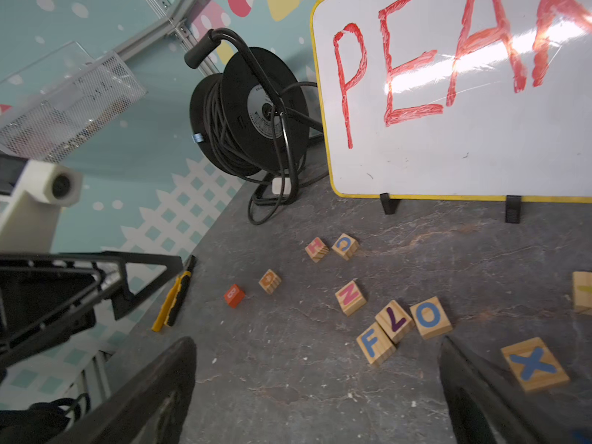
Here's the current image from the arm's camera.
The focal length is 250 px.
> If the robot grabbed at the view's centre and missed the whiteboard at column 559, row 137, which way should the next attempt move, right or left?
Right.
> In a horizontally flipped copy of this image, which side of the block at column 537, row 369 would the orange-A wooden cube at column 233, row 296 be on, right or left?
Right.
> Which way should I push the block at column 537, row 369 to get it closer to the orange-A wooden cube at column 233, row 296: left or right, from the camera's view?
Left.
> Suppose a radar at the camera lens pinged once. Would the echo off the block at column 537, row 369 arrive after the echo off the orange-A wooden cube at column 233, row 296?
No.
